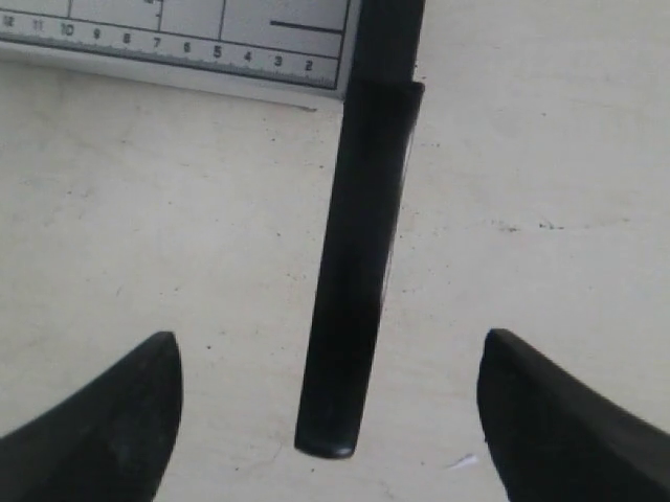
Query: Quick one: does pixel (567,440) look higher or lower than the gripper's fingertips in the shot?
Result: lower
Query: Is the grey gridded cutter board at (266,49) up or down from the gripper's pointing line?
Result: up
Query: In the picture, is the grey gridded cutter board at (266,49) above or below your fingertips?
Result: above
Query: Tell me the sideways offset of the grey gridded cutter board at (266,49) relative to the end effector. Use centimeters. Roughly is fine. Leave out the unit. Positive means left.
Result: 2
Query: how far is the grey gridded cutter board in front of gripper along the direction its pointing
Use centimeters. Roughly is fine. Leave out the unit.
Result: 8
